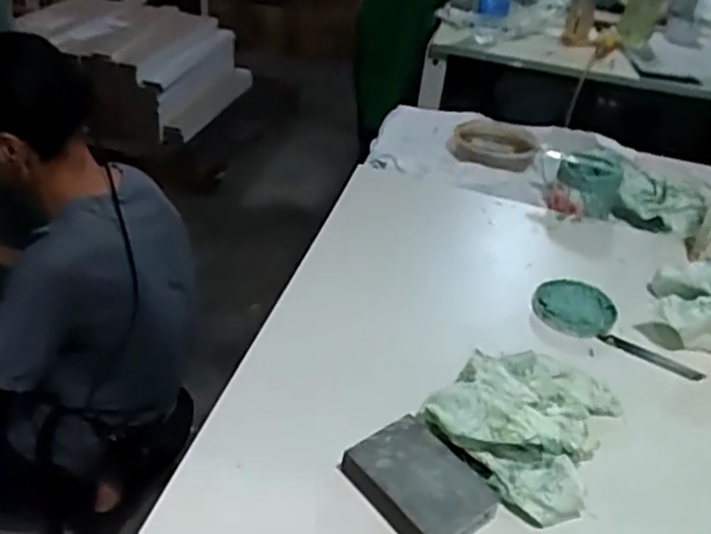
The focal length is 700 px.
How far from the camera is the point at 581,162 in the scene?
3.077ft

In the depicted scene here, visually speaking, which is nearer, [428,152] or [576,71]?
[428,152]

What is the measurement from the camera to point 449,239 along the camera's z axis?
0.832m

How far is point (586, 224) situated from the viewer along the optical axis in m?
0.914

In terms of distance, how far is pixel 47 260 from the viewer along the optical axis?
41.95 inches

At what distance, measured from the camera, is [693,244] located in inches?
33.24

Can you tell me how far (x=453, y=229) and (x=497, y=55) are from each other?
2.951 ft

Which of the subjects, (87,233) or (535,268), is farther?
(87,233)

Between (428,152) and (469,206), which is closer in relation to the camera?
(469,206)

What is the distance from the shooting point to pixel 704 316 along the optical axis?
680 mm

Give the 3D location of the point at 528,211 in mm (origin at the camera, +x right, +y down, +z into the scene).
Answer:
(229, -74, 933)

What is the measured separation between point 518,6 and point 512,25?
0.143 metres

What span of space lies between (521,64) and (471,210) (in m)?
0.862

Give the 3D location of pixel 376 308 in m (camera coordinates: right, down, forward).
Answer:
(0.023, 0.044, 0.761)

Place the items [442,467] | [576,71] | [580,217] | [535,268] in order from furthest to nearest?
[576,71]
[580,217]
[535,268]
[442,467]

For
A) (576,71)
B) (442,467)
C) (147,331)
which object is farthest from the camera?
(576,71)

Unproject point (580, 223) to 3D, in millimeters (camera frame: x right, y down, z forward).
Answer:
(291, -56, 911)

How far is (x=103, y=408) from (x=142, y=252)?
277 millimetres

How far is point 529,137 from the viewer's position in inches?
43.96

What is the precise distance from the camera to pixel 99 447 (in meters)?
1.276

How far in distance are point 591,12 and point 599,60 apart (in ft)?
0.710

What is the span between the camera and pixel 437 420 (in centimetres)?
55.6

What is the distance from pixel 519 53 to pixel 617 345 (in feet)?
3.844
